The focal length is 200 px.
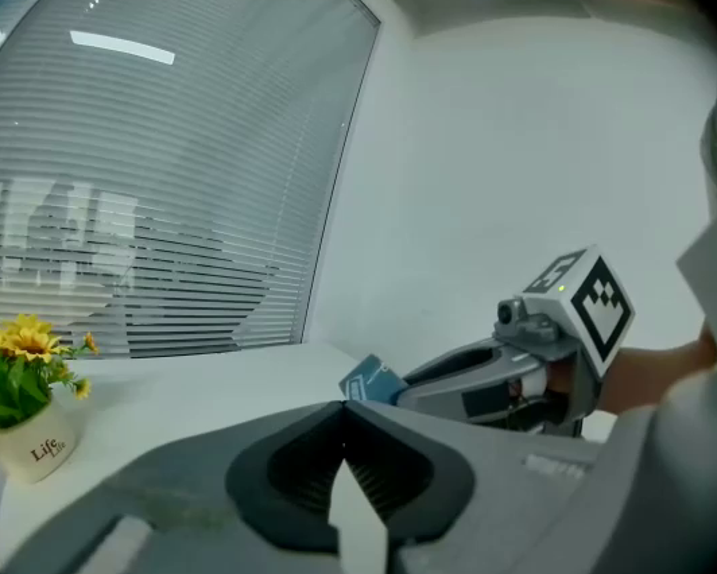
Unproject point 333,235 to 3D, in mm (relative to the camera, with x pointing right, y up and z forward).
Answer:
(-85, 181, 691)

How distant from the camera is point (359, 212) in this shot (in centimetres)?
65.2

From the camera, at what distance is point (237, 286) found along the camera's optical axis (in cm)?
50.0

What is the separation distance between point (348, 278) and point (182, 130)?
0.621 meters

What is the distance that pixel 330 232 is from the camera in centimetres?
68.3

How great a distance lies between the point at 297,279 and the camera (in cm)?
64.5

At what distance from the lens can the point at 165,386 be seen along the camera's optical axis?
0.266 metres

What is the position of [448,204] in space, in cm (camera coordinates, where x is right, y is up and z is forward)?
(25.3, 23.1, 53.5)

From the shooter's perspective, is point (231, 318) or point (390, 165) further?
point (390, 165)

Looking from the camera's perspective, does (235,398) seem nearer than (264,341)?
Yes

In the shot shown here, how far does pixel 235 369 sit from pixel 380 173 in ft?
2.334

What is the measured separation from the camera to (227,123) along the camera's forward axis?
0.372 metres

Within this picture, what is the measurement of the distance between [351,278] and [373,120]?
1.931ft

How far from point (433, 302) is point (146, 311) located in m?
0.735

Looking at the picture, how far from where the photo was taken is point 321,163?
614 mm

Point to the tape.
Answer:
(369, 381)

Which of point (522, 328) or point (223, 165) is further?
point (223, 165)

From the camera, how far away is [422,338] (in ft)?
1.845
